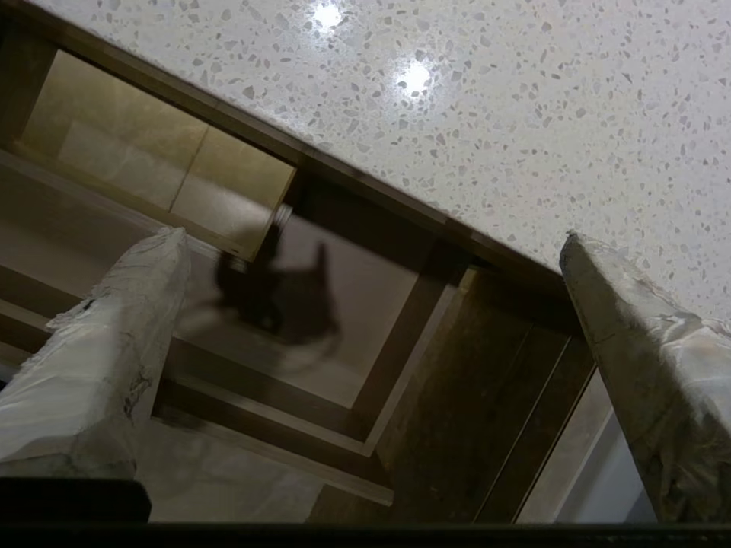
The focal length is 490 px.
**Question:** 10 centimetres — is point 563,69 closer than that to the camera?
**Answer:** no

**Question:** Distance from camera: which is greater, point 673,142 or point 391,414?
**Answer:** point 391,414

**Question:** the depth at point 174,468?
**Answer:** 97.1 centimetres

